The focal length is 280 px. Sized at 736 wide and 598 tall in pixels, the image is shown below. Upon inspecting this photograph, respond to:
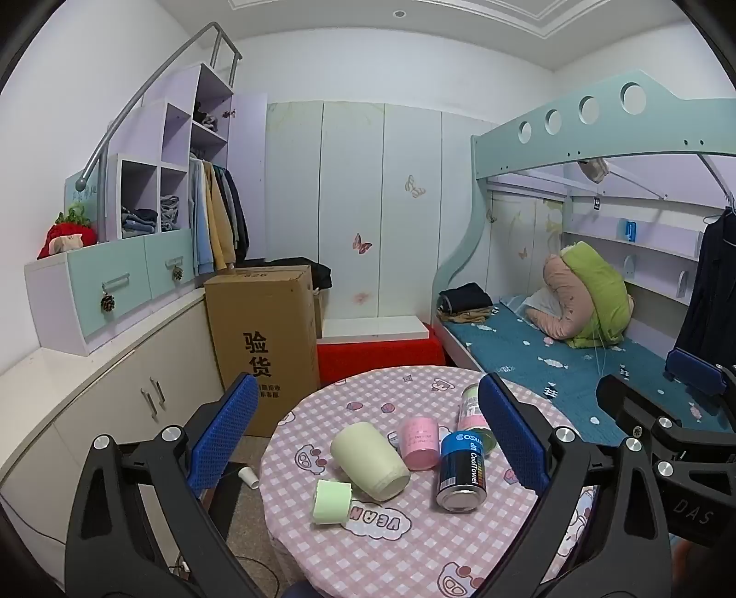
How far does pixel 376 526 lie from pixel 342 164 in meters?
1.788

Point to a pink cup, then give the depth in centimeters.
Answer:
(417, 442), 36.5 centimeters

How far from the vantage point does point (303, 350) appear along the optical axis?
3.872 ft

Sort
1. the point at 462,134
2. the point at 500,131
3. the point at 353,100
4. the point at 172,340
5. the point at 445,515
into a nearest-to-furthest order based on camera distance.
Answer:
the point at 445,515 < the point at 172,340 < the point at 500,131 < the point at 353,100 < the point at 462,134

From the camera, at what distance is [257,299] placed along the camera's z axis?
1.080 metres

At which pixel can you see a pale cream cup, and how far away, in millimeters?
[369,460], 320 millimeters

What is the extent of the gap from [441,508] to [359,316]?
164.3 cm

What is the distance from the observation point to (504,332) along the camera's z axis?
1539 mm

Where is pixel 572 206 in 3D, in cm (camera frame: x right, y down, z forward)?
(167.7, -73.4, 178.9)

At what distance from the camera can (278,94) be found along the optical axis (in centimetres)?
146.3

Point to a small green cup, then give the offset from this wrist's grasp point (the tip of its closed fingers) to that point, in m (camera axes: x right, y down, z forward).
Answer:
(332,501), offset (-0.042, 0.206, 0.135)

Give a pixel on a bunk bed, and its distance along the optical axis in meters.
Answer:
(598, 368), 0.998 meters

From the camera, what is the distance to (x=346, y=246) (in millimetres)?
1794

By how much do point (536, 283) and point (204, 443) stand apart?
239.0cm

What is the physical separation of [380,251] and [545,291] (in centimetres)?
112.6

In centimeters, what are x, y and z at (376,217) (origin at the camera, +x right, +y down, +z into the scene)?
(5.4, -50.2, 176.6)

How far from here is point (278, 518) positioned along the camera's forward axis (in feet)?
0.894

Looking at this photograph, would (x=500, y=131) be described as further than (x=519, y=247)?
No

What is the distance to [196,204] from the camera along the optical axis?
1.095 metres

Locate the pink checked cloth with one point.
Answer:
[414, 552]

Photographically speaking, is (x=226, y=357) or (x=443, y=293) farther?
(x=443, y=293)

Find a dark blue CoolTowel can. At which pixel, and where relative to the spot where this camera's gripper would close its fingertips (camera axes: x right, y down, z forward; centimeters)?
(461,469), offset (11.8, 18.5, 16.5)

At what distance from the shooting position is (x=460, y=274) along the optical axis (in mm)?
1908
